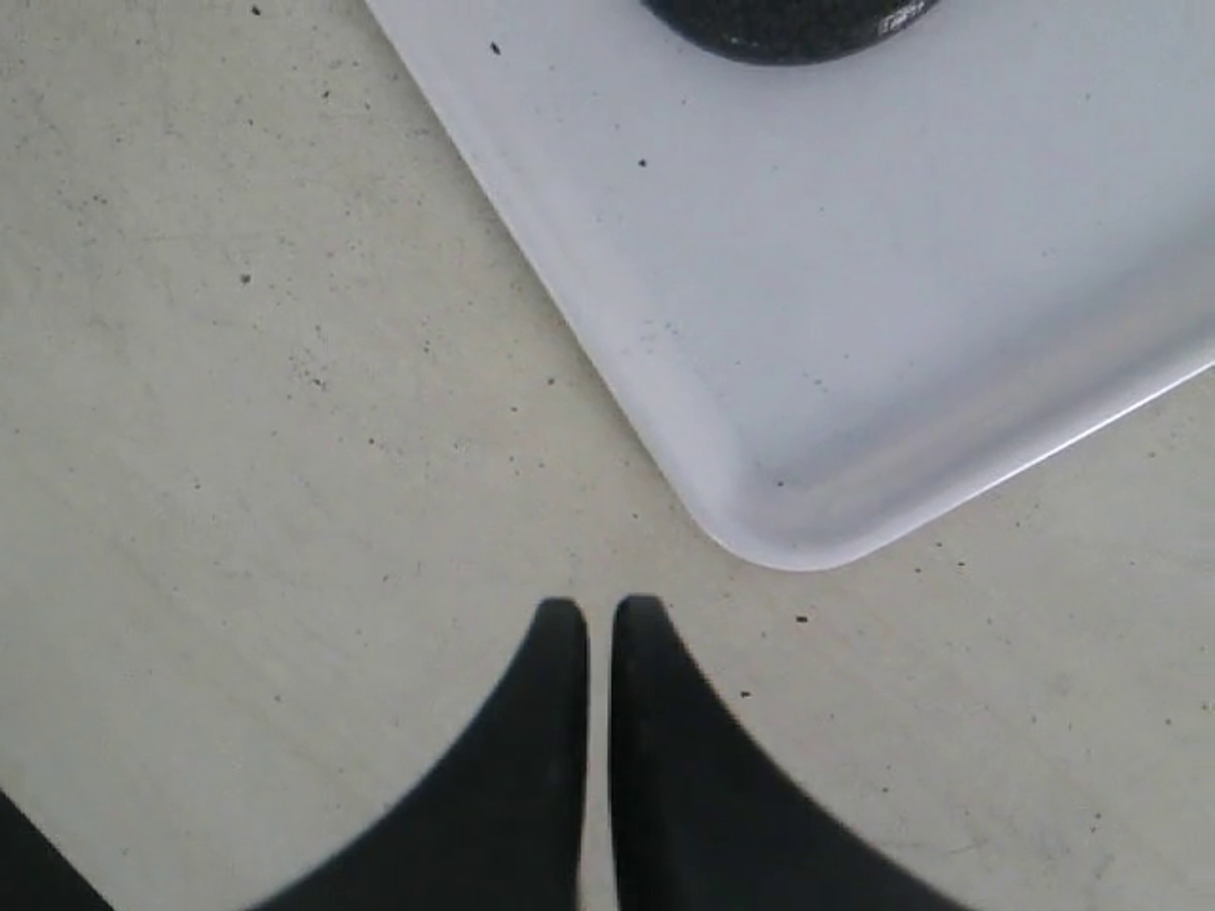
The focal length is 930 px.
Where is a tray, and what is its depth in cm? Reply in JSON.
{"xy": [859, 283], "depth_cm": 23.0}
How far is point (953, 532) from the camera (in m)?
0.235
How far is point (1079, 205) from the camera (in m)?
0.220
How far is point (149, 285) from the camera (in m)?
0.264
